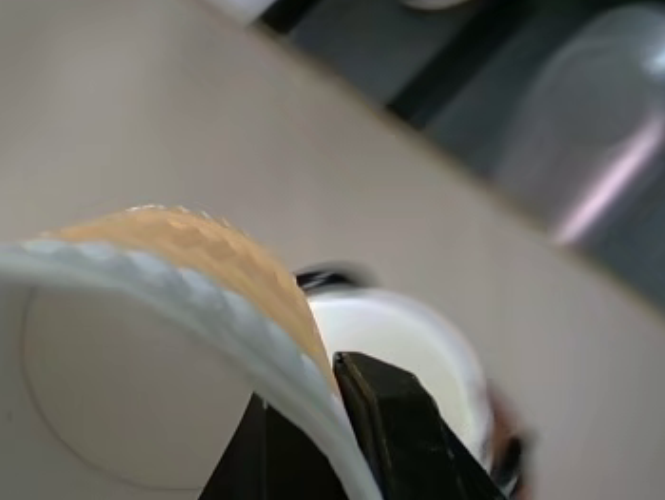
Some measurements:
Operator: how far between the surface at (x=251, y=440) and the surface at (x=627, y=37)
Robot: Best guess: 0.430 m.
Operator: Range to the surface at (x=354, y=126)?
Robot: Its depth is about 0.358 m.
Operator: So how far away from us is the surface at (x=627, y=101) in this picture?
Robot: It's about 0.445 m away.
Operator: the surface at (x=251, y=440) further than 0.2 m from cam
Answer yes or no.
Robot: No.
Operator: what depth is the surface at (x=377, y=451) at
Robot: Somewhere near 0.067 m.
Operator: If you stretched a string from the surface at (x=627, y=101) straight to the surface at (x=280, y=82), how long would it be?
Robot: Just about 0.202 m.
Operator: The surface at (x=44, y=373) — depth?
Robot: Looks like 0.110 m.
